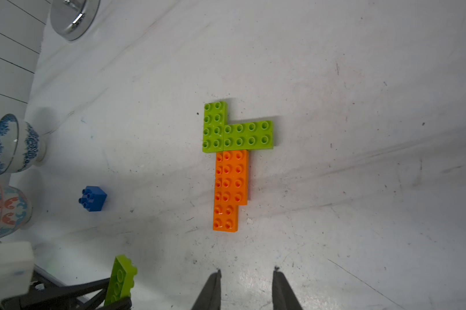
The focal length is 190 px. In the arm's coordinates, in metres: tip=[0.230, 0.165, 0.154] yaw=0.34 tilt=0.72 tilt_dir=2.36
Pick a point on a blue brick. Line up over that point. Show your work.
Blue brick: at (93, 198)
Spot straight below the gripper: (292, 240)
Gap right in the picture ≈ -0.333 m
Gap up in the picture ≈ 0.046 m
Picture right, in the arm's axes = (cos(yaw), sin(yaw)) = (cos(0.34), sin(0.34)) = (0.943, 0.333)
Picture up, in the arm's axes = (-sin(yaw), cos(yaw)) = (-0.333, 0.943)
Move = gap right × picture right + gap up × picture up = -0.333 × (0.943, 0.333) + 0.046 × (-0.333, 0.943) = (-0.329, -0.068) m
New position = tip + move = (0.230, 0.165) + (-0.329, -0.068) = (-0.099, 0.097) m
Length of the move = √((-0.329)² + (-0.068)²) = 0.336 m
Already lined up (within 0.02 m)? 0.336 ≥ 0.02, so no
